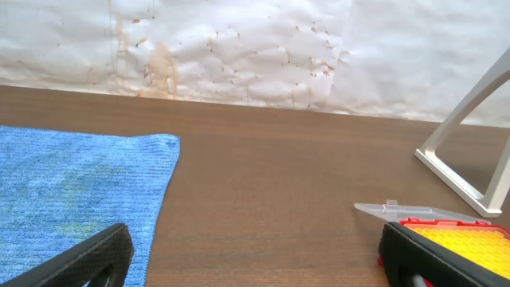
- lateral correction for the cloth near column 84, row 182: Left.
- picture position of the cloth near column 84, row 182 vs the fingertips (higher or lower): Higher.
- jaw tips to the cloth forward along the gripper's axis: 190 mm.
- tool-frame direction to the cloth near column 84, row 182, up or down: Down.
